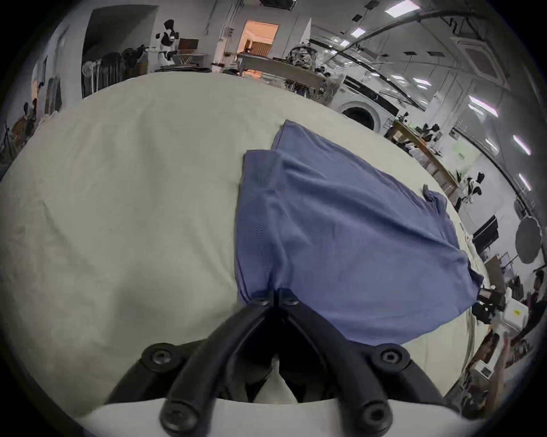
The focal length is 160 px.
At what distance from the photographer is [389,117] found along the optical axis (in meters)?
1.006

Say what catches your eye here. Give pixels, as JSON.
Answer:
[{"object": "shirt", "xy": [339, 236]}]

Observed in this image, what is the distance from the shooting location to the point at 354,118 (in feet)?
3.742

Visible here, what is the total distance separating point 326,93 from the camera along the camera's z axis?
1.122m

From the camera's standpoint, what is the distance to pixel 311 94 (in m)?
1.310

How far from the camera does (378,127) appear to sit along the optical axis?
112.4 cm
